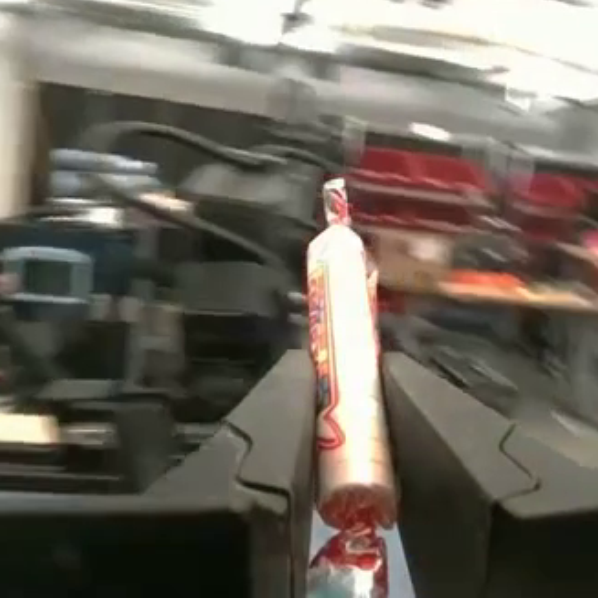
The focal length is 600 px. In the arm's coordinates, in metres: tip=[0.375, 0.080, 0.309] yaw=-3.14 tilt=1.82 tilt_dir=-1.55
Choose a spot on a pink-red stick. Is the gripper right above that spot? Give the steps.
Pink-red stick: at (339, 335)
Spot straight below the gripper: (349, 372)
Error right in the picture ≈ -0.003 m
Error up in the picture ≈ -0.003 m
Picture right, in the arm's axes = (cos(yaw), sin(yaw)) = (cos(-3.14), sin(-3.14)) = (-1.000, -0.002)
Picture up, in the arm's axes = (-sin(yaw), cos(yaw)) = (0.002, -1.000)
Move = error right × picture right + error up × picture up = -0.003 × (-1.000, -0.002) + (-0.003) × (0.002, -1.000) = (0.003, 0.003) m
Goal = tip + move = (0.375, 0.080) + (0.003, 0.003) = (0.378, 0.083) m
Length of the move = √(0.003² + 0.003²) = 0.004 m
Lined up (within 0.02 m)? 0.004 < 0.02, so yes
